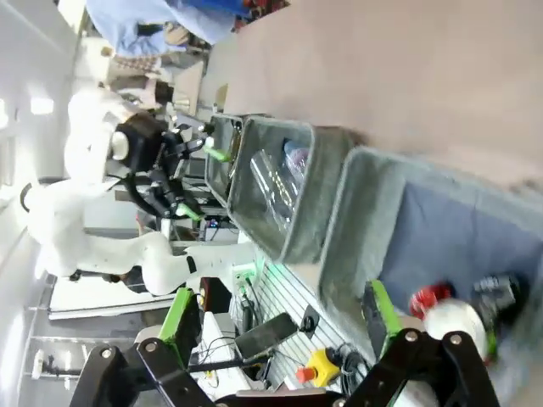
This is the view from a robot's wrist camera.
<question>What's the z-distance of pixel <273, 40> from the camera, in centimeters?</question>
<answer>The depth of pixel <273, 40> is 74.7 cm.</answer>
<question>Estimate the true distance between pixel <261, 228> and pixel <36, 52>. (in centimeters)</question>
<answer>distance from pixel <261, 228> to pixel <36, 52> is roughly 414.6 cm</answer>
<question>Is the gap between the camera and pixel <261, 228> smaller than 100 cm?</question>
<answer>Yes</answer>
